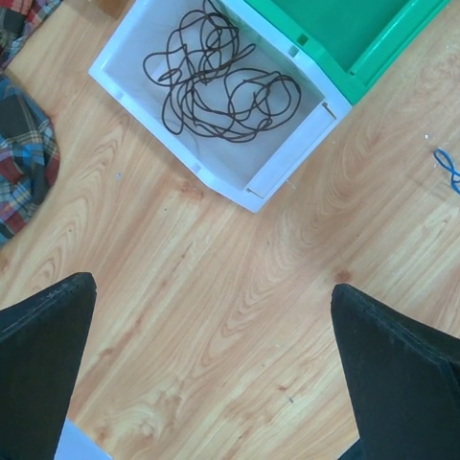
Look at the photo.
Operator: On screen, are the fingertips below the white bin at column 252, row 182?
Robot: Yes.
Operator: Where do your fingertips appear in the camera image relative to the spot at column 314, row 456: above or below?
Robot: The fingertips appear above the spot at column 314, row 456 in the camera image.
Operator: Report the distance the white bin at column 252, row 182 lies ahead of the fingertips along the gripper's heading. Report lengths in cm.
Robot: About 18.0 centimetres.
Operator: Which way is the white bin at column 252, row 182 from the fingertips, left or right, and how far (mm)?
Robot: From here, 31 millimetres to the right.
